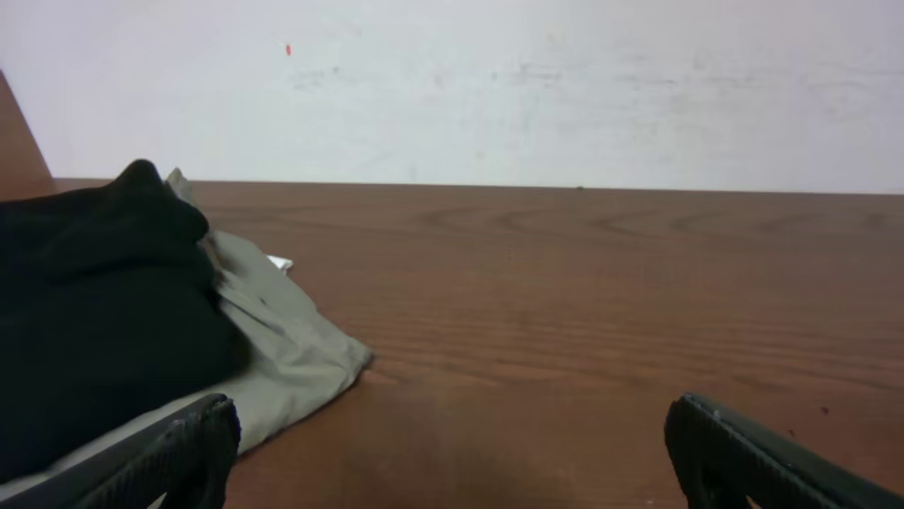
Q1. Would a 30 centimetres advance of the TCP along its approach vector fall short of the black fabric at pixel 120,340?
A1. No

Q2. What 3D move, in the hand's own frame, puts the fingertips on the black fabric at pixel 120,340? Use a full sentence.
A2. It's 17.6 centimetres to the left, 7.4 centimetres down and 12.5 centimetres forward in the gripper's frame.

